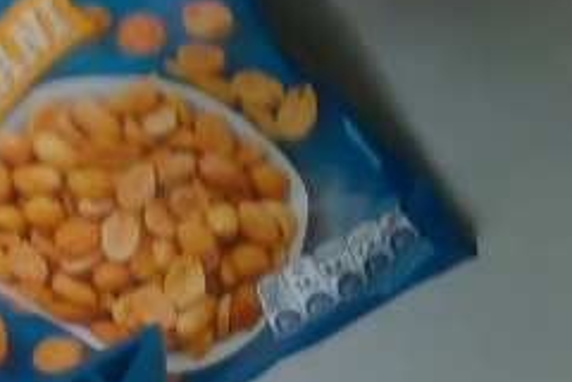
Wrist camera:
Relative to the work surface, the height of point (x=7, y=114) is 3.4 centimetres.
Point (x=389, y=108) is 0.0 centimetres above the work surface.
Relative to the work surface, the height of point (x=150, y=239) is 2.5 centimetres.
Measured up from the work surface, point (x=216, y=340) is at 2.5 centimetres.
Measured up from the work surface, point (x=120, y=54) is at 3.8 centimetres.
